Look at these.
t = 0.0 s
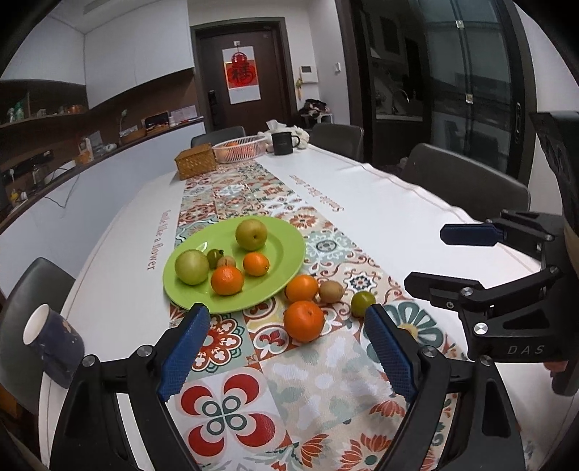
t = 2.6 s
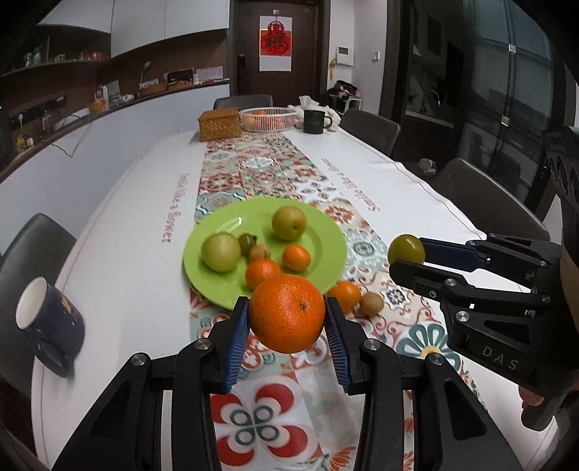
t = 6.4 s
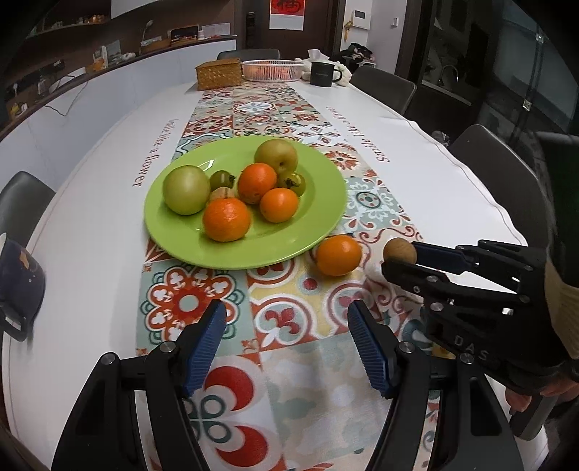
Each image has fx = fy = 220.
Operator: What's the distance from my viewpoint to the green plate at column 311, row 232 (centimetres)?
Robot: ~18.7 centimetres
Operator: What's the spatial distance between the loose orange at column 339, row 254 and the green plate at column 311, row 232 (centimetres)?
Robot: ~3.4 centimetres
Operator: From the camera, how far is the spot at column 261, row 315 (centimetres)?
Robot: ~16.0 centimetres
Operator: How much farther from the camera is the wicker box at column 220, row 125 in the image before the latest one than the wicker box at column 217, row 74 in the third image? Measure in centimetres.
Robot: 15.0 centimetres
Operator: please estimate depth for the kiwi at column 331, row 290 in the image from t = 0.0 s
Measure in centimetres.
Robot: ~23.8 centimetres
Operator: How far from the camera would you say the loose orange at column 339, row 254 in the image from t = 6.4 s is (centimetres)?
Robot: ~16.5 centimetres
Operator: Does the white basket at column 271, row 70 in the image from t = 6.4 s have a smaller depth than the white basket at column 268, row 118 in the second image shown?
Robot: yes
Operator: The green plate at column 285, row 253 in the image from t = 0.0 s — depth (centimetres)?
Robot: ~31.7 centimetres
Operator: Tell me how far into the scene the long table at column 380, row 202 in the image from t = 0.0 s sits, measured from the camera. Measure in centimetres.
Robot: ~44.3 centimetres
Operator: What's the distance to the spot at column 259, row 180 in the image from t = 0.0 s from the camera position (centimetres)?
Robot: ~63.5 centimetres
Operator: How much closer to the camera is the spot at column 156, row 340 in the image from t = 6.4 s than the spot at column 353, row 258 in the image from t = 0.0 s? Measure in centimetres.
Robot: 17.1 centimetres
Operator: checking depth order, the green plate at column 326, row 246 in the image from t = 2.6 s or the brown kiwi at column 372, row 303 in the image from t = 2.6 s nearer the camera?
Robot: the brown kiwi
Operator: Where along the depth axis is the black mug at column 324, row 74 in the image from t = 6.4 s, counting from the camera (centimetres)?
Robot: ~61.4 centimetres
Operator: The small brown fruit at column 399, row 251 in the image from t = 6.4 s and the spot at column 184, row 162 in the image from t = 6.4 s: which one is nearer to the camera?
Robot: the small brown fruit at column 399, row 251 in the image from t = 6.4 s
